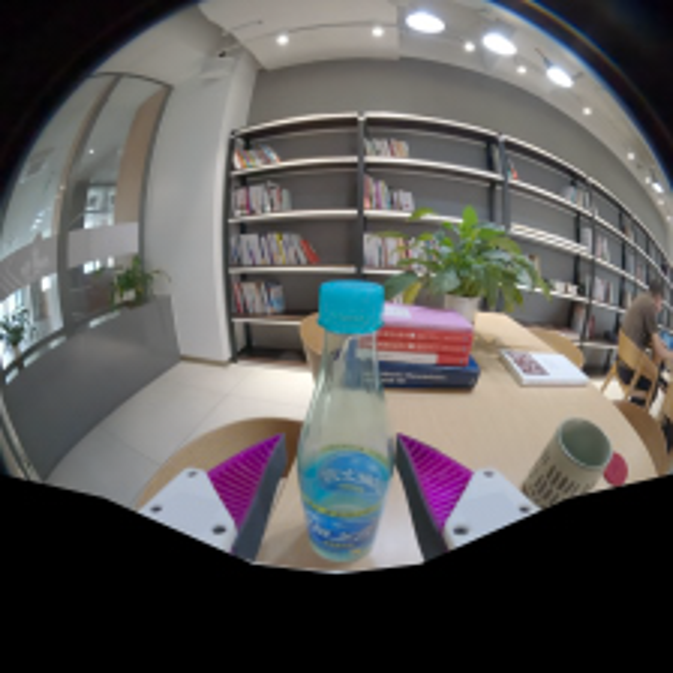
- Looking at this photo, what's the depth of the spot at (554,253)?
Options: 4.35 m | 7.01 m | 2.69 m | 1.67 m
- 1.67 m
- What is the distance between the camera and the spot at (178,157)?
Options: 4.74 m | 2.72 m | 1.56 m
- 1.56 m
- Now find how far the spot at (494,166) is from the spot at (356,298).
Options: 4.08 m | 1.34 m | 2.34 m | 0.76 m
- 2.34 m
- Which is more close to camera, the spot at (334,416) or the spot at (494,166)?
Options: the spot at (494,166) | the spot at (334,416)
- the spot at (334,416)
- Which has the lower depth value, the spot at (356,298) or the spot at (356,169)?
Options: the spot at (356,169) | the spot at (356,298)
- the spot at (356,298)
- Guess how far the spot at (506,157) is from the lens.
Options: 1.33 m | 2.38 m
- 1.33 m
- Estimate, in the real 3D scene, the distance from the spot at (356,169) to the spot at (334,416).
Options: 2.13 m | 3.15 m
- 2.13 m
